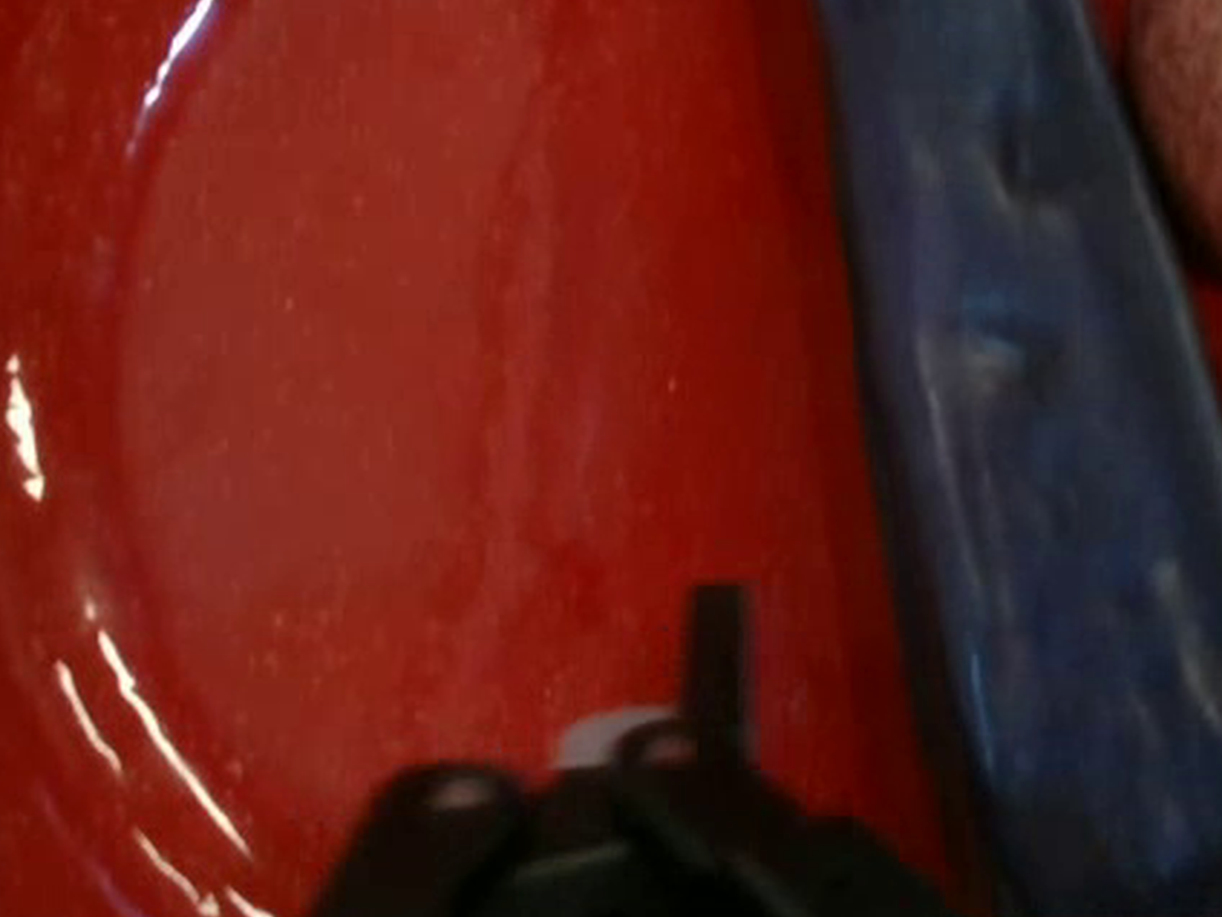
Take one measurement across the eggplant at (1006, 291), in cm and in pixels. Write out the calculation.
Actual size ≈ 3.7 cm
Opposite edges: (853, 320), (1176, 261)
Size in pixels = √((1176 − 853)² + (320 − 261)²) = 328 px
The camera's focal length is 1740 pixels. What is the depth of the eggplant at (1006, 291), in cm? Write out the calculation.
Depth = focal length × actual size / size in pixels = 1740 × 3.7 / 328 = 19.6 cm
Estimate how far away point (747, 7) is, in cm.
24.2
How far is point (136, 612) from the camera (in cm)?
22.9
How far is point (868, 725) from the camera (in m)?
0.219
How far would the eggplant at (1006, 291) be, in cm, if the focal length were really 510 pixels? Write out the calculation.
Depth = focal length × actual size / size in pixels = 510 × 3.7 / 328 = 5.8 cm
